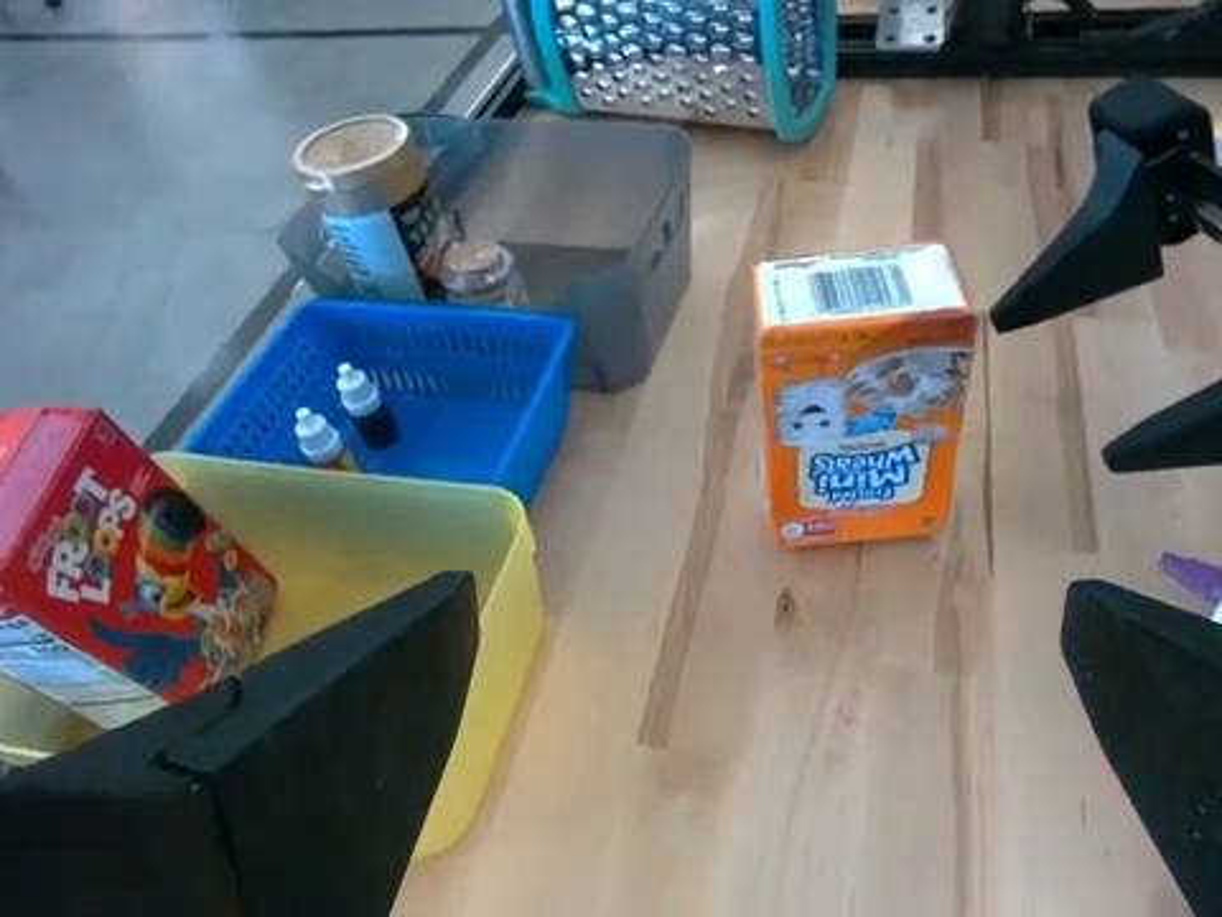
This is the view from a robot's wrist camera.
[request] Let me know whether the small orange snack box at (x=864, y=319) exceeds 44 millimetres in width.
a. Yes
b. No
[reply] a.
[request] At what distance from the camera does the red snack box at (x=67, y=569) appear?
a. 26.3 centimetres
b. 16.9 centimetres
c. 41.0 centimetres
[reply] a.
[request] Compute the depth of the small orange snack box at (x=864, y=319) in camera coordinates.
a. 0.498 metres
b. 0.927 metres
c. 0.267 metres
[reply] c.
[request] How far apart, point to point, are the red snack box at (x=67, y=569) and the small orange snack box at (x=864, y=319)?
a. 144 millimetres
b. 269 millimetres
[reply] b.
